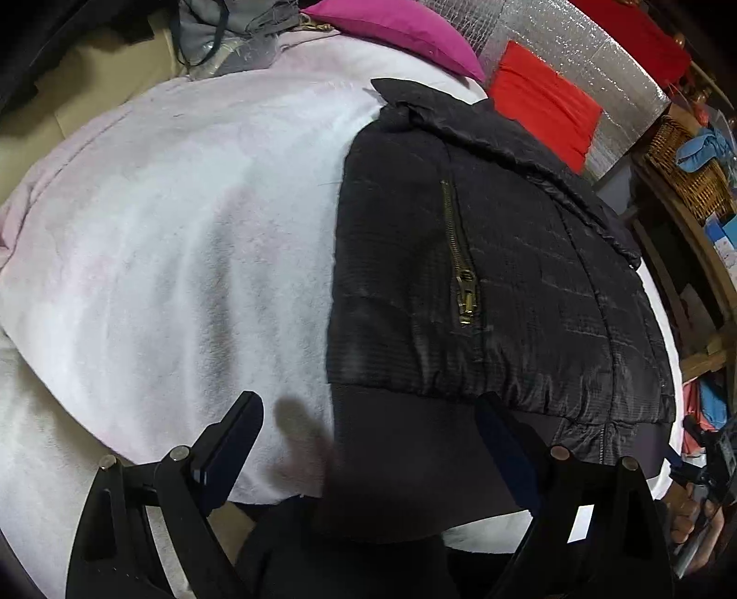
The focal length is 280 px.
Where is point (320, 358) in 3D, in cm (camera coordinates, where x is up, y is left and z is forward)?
(-2.2, 2.4, 14.4)

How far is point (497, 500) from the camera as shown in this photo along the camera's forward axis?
0.11 meters

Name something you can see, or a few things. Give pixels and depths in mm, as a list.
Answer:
- white fleece blanket (161, 230): 147 mm

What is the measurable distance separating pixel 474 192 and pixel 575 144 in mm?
780

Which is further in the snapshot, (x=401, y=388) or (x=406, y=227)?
(x=406, y=227)

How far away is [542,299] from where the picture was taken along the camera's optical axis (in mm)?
174

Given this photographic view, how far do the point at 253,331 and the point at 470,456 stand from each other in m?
0.12

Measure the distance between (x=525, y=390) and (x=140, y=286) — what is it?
229 mm

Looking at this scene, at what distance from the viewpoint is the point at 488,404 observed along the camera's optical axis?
94mm

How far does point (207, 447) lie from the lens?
2.68 inches

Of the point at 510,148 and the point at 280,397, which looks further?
the point at 510,148

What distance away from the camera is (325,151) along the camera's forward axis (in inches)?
8.56

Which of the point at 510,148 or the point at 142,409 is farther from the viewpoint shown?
the point at 510,148

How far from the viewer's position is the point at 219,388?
0.12 m

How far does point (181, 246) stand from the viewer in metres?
0.15

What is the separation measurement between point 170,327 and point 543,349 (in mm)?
216

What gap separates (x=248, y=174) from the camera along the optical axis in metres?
0.18

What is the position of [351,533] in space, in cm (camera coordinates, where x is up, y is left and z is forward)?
(-8.7, 0.7, 8.9)
